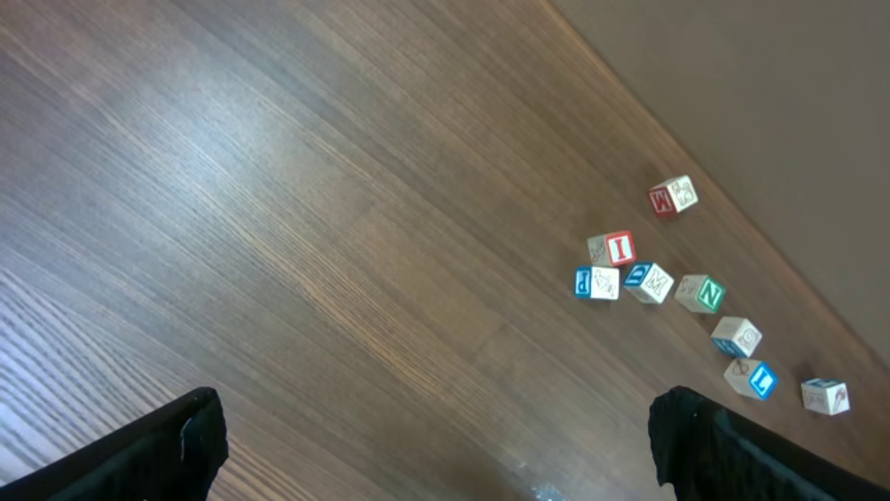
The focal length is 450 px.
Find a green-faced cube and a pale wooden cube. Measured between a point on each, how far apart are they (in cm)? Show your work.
Green-faced cube: at (700, 294), depth ≈ 46.1 cm
Pale wooden cube: at (826, 397), depth ≈ 49.7 cm
Difference across the image ≈ 20.1 cm
Depth difference = 49.7 - 46.1 = 3.6 cm
Distance = √(difference across the image² + depth difference²) = √(20.1² + 3.6²) = 20.4 cm
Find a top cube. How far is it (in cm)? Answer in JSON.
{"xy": [672, 195], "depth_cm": 45.9}
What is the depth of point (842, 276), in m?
0.509
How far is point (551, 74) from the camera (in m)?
0.469
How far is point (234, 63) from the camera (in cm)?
38.6
